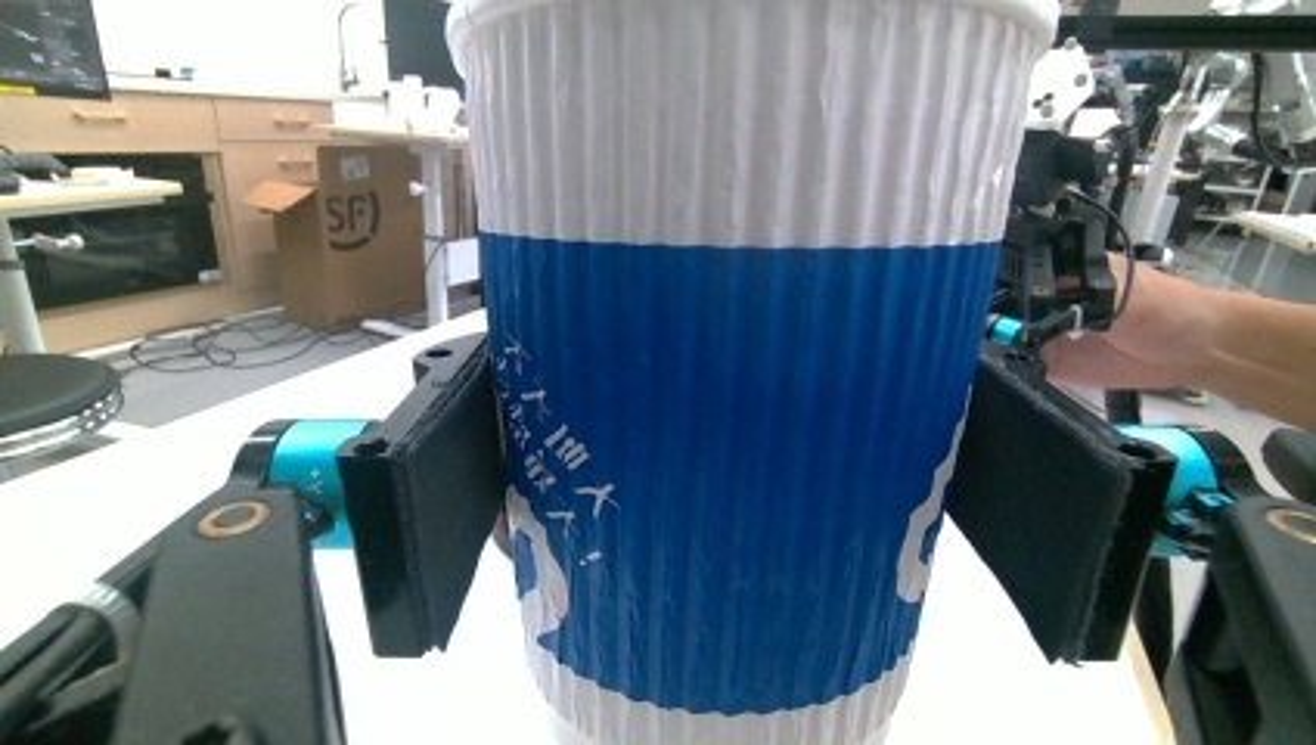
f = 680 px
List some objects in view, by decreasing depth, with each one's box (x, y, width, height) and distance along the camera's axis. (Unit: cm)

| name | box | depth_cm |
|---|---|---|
| wooden cabinet | [214, 99, 118, 190] | 250.2 |
| brown cardboard box | [242, 146, 183, 183] | 242.2 |
| wooden cabinet | [0, 93, 217, 59] | 212.7 |
| white desk | [320, 124, 149, 202] | 212.5 |
| white desk | [0, 180, 183, 171] | 115.7 |
| black round stool | [0, 354, 124, 127] | 91.6 |
| white desk | [0, 314, 1173, 431] | 27.2 |

